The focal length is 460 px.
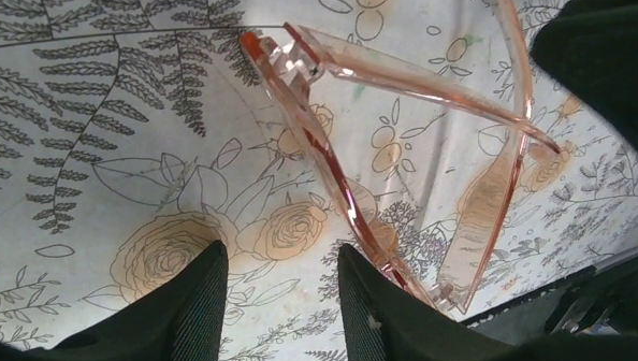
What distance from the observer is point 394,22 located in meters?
0.134

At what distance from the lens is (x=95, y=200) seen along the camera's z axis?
115 millimetres

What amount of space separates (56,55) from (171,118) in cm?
3.0

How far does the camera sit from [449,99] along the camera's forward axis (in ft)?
0.546

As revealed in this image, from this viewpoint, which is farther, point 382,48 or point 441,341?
point 382,48

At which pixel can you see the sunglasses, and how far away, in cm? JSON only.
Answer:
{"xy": [337, 159], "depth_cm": 15.1}

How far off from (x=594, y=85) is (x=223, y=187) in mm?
107

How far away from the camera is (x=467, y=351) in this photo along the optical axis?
0.216 feet

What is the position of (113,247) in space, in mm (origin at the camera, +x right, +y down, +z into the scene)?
(-58, 19, 126)

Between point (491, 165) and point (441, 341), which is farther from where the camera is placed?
point (491, 165)

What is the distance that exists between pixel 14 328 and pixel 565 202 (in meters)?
0.273

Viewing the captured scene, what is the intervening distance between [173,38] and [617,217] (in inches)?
13.32

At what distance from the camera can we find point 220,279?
125 millimetres

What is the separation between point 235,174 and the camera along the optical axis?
0.443ft

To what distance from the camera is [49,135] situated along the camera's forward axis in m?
0.101

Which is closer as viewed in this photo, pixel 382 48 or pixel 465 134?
pixel 382 48

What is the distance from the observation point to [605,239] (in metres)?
0.346

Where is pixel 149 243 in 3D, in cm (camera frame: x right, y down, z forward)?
(-5.0, 1.8, 13.2)
